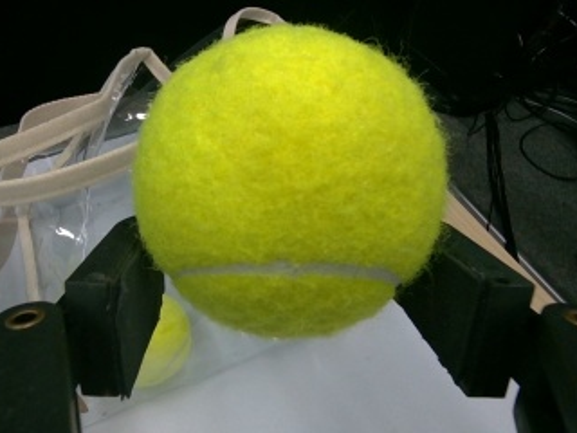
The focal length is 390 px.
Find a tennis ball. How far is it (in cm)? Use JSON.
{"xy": [166, 356], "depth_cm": 26.3}
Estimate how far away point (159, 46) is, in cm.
118.8
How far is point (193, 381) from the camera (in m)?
0.299
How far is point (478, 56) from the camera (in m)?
1.352
